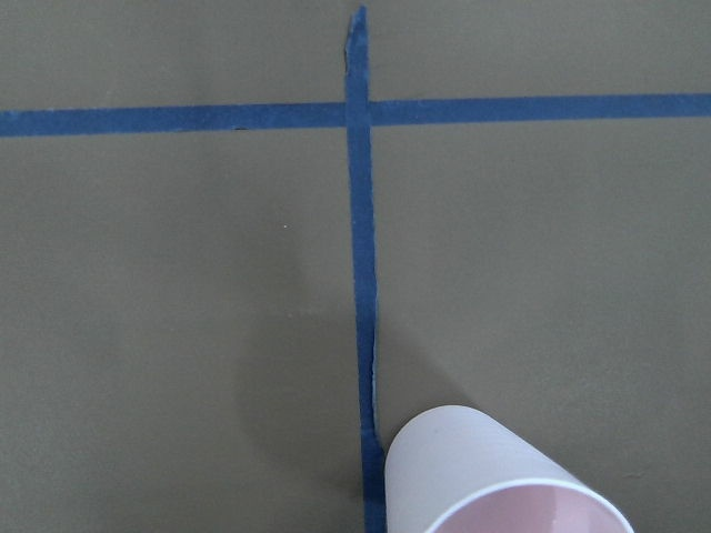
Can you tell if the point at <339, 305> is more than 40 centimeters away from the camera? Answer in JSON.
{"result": false}
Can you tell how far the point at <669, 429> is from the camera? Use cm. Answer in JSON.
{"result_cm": 24.0}
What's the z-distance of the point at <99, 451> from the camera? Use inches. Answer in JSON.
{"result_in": 8.5}
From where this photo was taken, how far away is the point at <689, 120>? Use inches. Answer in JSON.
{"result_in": 8.8}
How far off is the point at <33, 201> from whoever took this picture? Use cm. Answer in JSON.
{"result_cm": 20.2}
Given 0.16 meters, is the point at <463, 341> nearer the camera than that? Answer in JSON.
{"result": false}
